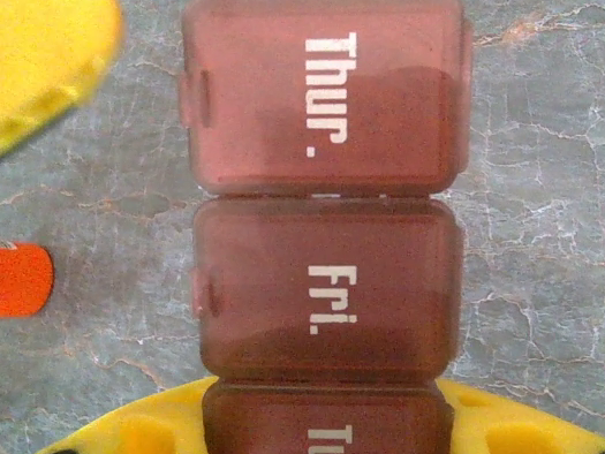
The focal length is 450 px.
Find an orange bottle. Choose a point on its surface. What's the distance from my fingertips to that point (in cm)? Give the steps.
Where the fingertips would meet: pixel (338, 401), depth ≈ 9.3 cm
Orange bottle: pixel (7, 275), depth ≈ 28.7 cm
Forward = object depth - fingertip depth = 28.7 - 9.3 = 19.4 cm
Right of the fingertips ≈ -21.2 cm
Down from the fingertips ≈ -0.7 cm
Distance = √(forward² + right² + down²) = √(19.4² + (-21.2)² + (-0.7)²) = 28.7 cm
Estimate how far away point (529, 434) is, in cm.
7.0
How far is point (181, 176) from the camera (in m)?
0.281
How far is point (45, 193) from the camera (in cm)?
33.3
